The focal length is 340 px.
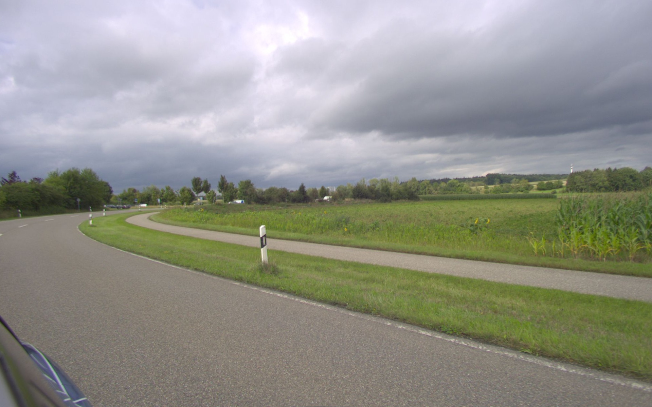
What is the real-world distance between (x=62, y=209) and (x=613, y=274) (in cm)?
7872

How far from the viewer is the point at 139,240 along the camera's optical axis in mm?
17409

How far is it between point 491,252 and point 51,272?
40.6ft

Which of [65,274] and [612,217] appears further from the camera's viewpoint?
[612,217]

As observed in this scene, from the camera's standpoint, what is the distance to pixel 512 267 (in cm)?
878

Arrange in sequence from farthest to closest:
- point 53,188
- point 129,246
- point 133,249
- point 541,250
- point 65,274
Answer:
point 53,188 > point 129,246 > point 133,249 > point 541,250 > point 65,274

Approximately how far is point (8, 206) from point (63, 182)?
77.7 ft

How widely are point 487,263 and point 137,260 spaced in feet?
33.6

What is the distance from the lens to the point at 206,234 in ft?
71.5

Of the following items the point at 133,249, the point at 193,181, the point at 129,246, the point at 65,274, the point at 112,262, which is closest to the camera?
the point at 65,274

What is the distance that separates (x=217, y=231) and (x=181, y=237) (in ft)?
9.23

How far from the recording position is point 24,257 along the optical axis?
1175 centimetres

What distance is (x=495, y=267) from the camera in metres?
8.63

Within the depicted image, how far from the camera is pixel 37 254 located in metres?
12.3

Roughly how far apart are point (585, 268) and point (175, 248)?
1361 cm

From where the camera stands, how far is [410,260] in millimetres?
10000

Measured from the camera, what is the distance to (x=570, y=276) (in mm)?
7475

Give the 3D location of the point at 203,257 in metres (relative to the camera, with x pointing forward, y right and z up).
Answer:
(11.15, -3.86, -1.76)

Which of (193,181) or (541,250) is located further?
(193,181)

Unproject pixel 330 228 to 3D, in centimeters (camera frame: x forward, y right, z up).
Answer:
(1692, 49, -128)

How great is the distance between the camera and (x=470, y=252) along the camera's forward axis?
35.2 ft

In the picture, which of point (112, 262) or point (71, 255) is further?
point (71, 255)

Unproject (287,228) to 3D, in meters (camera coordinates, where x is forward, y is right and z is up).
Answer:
(17.67, -1.76, -1.34)
